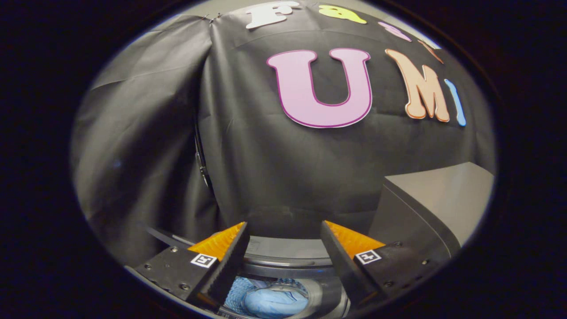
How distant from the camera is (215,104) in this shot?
0.887 ft

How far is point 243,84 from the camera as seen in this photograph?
0.253 metres

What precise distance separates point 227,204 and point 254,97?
29.8cm

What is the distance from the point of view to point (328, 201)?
29.8 centimetres

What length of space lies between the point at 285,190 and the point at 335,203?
0.117m

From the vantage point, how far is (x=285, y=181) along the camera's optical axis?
11.84 inches

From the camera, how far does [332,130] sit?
259mm

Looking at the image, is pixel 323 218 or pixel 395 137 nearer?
pixel 395 137

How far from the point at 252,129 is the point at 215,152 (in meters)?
0.107

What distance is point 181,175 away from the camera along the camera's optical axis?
0.314 meters

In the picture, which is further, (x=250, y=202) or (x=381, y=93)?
(x=250, y=202)

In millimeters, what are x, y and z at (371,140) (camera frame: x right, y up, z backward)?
(168, 56, -248)

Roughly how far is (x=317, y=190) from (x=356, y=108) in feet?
0.673

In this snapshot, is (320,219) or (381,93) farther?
(320,219)

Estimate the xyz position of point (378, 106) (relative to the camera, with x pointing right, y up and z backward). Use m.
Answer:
(0.184, 0.136, -0.226)

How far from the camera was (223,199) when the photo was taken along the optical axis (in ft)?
1.096

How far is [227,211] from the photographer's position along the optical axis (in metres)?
0.347
